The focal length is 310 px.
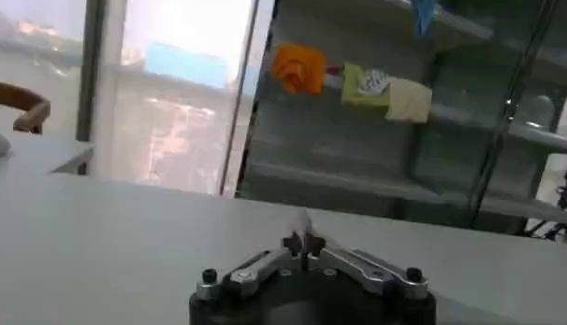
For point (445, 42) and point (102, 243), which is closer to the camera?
point (102, 243)

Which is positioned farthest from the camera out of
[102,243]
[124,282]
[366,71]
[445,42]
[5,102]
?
[445,42]

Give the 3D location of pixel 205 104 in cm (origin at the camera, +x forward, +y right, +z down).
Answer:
(158.4, -40.1, -29.9)

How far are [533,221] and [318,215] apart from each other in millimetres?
2173

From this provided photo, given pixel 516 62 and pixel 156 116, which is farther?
pixel 156 116

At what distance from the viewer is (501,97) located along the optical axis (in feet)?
4.02

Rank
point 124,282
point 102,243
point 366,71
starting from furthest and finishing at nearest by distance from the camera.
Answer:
point 366,71, point 102,243, point 124,282

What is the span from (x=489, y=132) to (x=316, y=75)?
733 mm

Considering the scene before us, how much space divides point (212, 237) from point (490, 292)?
1.301 ft

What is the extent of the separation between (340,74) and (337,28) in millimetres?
441

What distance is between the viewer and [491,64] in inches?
52.55

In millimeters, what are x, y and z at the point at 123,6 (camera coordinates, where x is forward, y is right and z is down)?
(1430, -746, -727)

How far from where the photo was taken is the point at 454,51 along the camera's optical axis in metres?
1.52

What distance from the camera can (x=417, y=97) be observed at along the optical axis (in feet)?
3.92

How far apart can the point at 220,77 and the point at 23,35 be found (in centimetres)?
88.1

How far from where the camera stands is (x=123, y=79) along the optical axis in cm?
149.9

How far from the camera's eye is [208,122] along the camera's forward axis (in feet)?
5.27

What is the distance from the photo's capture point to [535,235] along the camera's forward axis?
2.08 m

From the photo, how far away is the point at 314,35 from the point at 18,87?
130.5cm

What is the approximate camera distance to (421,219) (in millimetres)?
1517

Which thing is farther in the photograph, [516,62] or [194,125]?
[194,125]

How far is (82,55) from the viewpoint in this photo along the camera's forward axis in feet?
4.75

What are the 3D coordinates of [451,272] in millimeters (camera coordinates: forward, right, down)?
(465, 256, 168)
